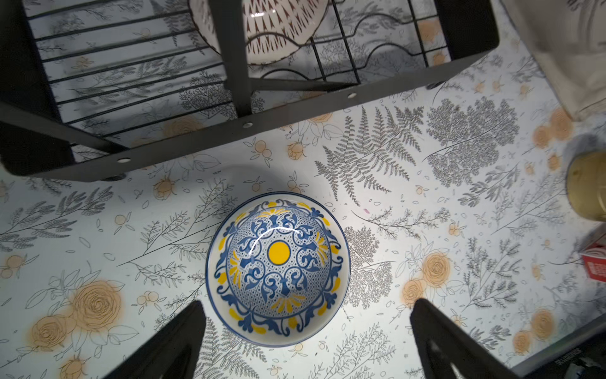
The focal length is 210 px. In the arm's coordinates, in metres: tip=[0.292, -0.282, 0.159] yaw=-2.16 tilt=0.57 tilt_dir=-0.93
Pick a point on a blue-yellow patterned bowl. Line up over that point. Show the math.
Blue-yellow patterned bowl: pixel (278, 253)
Going straight down, the gripper lands at: (280, 248)
Gap right in the picture: about -0.002 m
Gap up in the picture: about -0.005 m
Picture right, in the arm's axes = (cos(yaw), sin(yaw)) = (cos(-2.16), sin(-2.16)) = (-0.556, -0.831)
Picture up, in the arm's axes = (-sin(yaw), cos(yaw)) = (0.831, -0.556)
Move = gap right * picture right + gap up * picture up = -0.002 * (-0.556, -0.831) + (-0.005) * (0.831, -0.556) = (-0.003, 0.004) m
Target = tip + move = (0.292, -0.282) + (-0.003, 0.004) = (0.289, -0.278) m
Distance to move = sqrt((-0.003)^2 + 0.004^2) = 0.005 m
Already lined up (within 0.02 m)? 0.005 < 0.02, so yes
